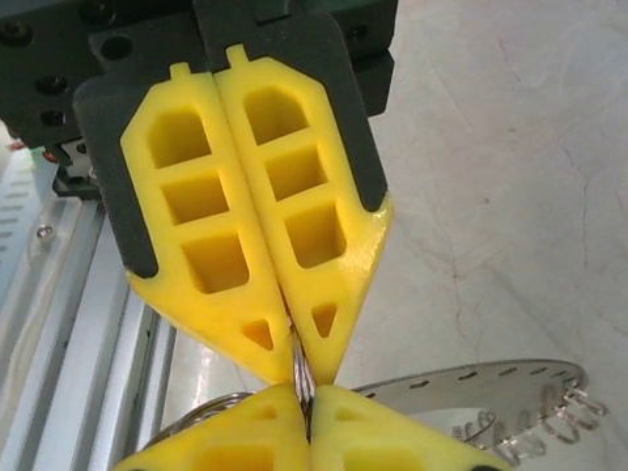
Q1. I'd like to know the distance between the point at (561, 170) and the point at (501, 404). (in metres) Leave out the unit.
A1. 0.162

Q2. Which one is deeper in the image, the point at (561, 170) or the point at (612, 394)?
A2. point at (561, 170)

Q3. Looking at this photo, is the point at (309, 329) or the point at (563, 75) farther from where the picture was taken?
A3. point at (563, 75)

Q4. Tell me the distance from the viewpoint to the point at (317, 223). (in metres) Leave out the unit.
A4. 0.097

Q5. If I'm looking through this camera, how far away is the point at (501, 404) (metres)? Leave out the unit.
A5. 0.209

